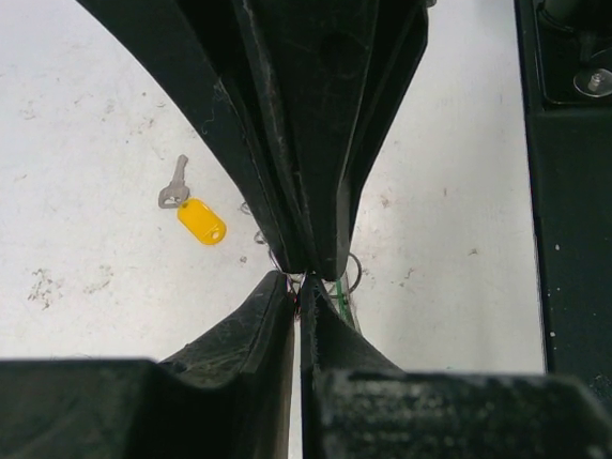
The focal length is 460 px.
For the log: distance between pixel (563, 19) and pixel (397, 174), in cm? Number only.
18.6
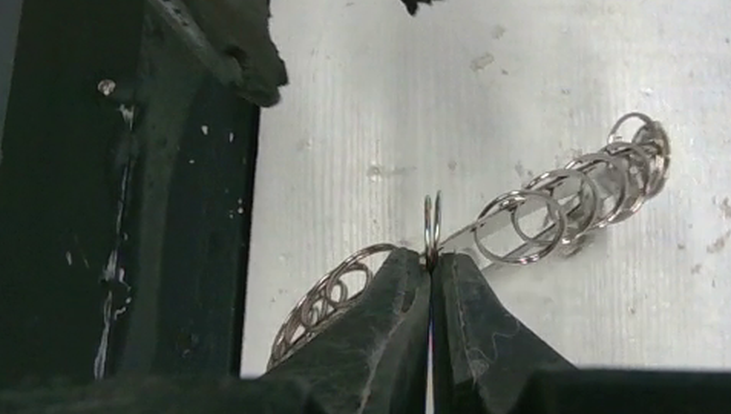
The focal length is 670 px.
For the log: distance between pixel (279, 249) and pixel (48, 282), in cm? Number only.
11.7
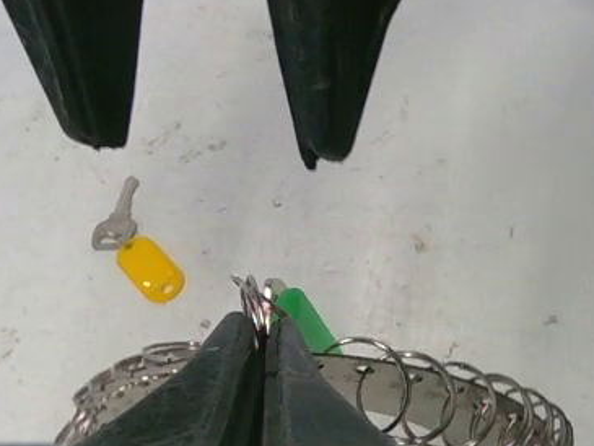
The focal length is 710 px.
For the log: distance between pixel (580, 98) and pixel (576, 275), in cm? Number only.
11.4
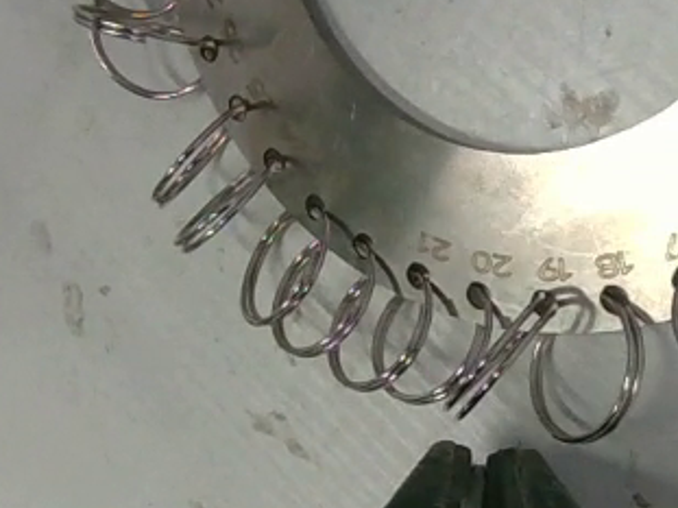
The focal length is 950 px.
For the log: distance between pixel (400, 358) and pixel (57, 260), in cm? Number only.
9.0
